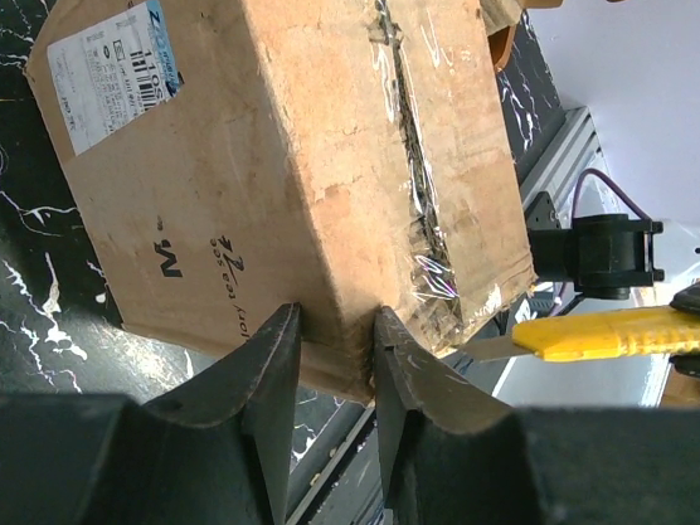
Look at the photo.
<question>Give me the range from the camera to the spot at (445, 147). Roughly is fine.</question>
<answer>16 centimetres</answer>
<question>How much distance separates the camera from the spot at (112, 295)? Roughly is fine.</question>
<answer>28 centimetres</answer>
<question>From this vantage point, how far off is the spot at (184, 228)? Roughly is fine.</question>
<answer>18 centimetres</answer>
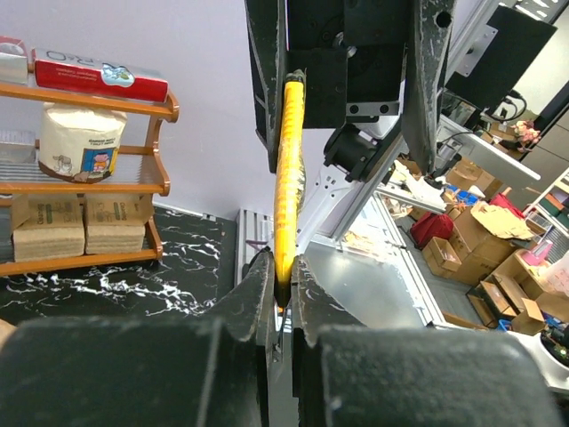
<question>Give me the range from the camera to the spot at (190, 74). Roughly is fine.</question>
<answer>74 centimetres</answer>
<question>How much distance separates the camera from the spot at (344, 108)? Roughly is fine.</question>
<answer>23 centimetres</answer>
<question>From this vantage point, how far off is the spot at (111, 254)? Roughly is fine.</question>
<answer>65 centimetres</answer>
